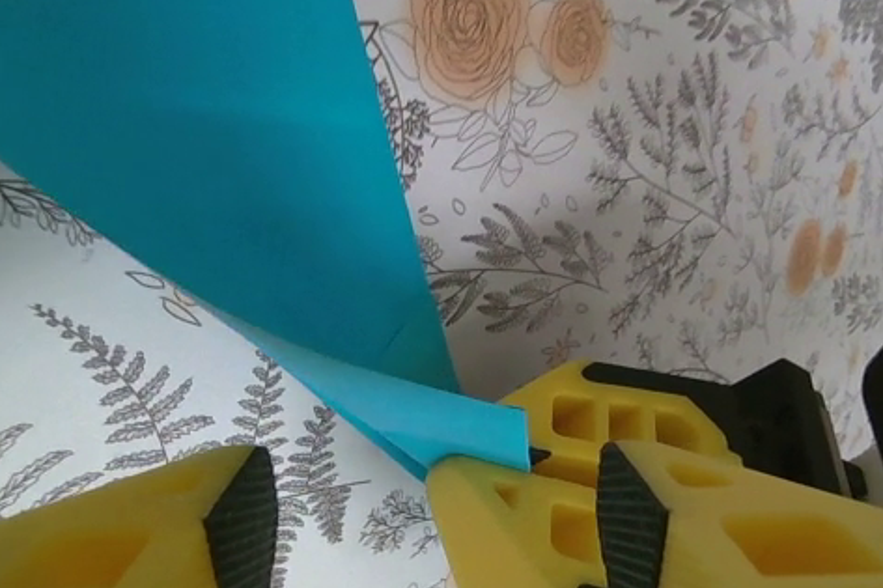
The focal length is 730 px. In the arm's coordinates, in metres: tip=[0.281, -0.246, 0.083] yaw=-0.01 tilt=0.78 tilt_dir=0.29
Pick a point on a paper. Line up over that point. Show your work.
Paper: at (189, 112)
Going straight down, the gripper lands at: (193, 324)
Offset right in the image ≈ 0.002 m
Offset up in the image ≈ 0.042 m
Image right, in the arm's axes = (cos(yaw), sin(yaw)) = (cos(-0.01), sin(-0.01)) = (1.000, -0.010)
Image up, in the arm's axes = (-sin(yaw), cos(yaw)) = (0.010, 1.000)
Move = offset right × image right + offset up × image up = 0.002 × (1.000, -0.010) + 0.042 × (0.010, 1.000) = (0.002, 0.042) m
New position = tip + move = (0.281, -0.246) + (0.002, 0.042) = (0.283, -0.204) m
Distance to move = √(0.002² + 0.042²) = 0.042 m
Lined up to begin with (within 0.02 m)? 0.042 ≥ 0.02, so no
